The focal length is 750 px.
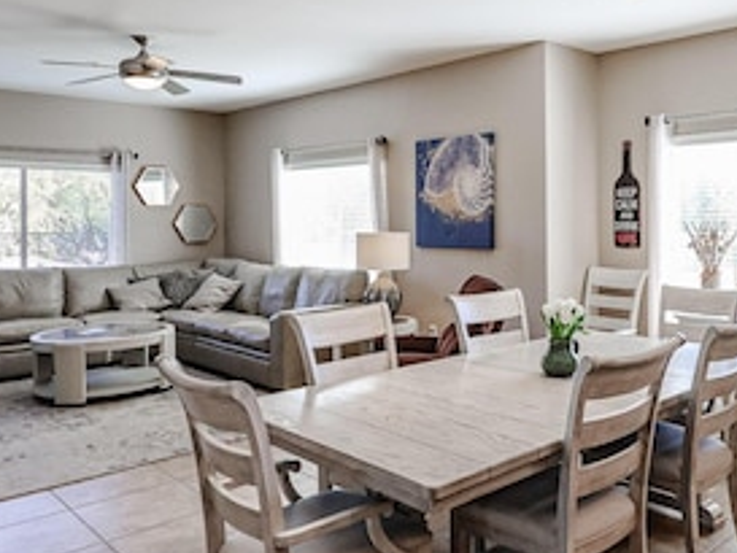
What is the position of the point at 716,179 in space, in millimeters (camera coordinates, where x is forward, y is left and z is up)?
(4468, -2256, 623)

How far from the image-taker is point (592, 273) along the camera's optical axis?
501 cm

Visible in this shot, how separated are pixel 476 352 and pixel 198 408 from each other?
166 cm

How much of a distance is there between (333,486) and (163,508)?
4.32ft

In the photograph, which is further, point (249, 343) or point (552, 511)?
point (249, 343)

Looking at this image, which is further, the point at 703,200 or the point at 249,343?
the point at 249,343

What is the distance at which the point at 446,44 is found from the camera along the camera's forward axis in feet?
16.6

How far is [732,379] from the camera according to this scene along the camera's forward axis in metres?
2.49

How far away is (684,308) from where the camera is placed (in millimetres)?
3476

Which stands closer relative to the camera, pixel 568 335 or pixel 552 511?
pixel 552 511

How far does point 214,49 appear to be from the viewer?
555cm

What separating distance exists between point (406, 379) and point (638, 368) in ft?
3.51

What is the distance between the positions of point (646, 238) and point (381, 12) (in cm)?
224

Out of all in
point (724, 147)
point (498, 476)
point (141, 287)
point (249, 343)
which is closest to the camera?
point (498, 476)

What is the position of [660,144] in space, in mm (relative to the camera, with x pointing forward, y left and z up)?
(4666, -1953, 880)

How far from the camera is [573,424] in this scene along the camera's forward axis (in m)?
1.99

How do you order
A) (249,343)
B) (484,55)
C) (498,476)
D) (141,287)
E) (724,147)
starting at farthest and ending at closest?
1. (141,287)
2. (249,343)
3. (484,55)
4. (724,147)
5. (498,476)

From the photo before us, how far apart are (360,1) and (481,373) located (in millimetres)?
2314

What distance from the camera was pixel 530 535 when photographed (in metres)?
2.20

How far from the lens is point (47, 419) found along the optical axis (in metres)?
5.50

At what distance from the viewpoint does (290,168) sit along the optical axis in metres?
7.74

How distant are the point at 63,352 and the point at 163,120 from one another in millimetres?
3408

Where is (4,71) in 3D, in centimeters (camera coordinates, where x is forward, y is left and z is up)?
(658, 281, 168)
